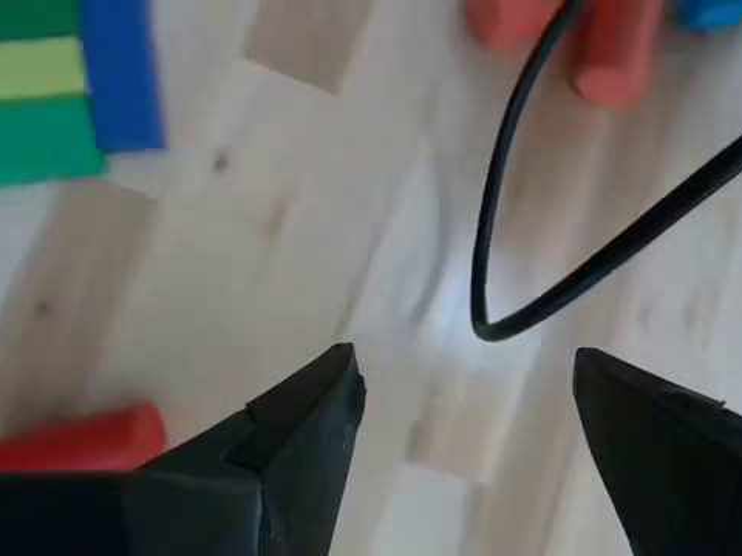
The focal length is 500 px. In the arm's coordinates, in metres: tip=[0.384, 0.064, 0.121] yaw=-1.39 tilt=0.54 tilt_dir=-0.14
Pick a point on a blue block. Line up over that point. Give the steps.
Blue block: at (119, 56)
Going straight down, the gripper lands at: (398, 360)
Offset right in the image: about -0.119 m
Offset up in the image: about 0.123 m
Image right, in the arm's axes = (cos(yaw), sin(yaw)) = (cos(-1.39), sin(-1.39)) = (0.180, -0.984)
Image up, in the arm's axes = (-sin(yaw), cos(yaw)) = (0.984, 0.180)
Move = offset right * image right + offset up * image up = -0.119 * (0.180, -0.984) + 0.123 * (0.984, 0.180) = (0.100, 0.139) m
Goal = tip + move = (0.384, 0.064) + (0.100, 0.139) = (0.484, 0.203) m
Length of the move = sqrt(0.100^2 + 0.139^2) = 0.171 m
Lined up before the move (within 0.02 m)? 0.171 >= 0.02, so no
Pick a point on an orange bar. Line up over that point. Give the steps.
Orange bar: at (597, 85)
Going straight down, the gripper lands at: (398, 360)
Offset right in the image: about 0.093 m
Offset up in the image: about 0.132 m
Image right, in the arm's axes = (cos(yaw), sin(yaw)) = (cos(-1.39), sin(-1.39)) = (0.180, -0.984)
Image up, in the arm's axes = (-sin(yaw), cos(yaw)) = (0.984, 0.180)
Move = offset right * image right + offset up * image up = 0.093 * (0.180, -0.984) + 0.132 * (0.984, 0.180) = (0.147, -0.068) m
Goal = tip + move = (0.384, 0.064) + (0.147, -0.068) = (0.531, -0.004) m
Length of the move = sqrt(0.147^2 + (-0.068)^2) = 0.162 m
Lined up before the move (within 0.02 m)? 0.162 >= 0.02, so no
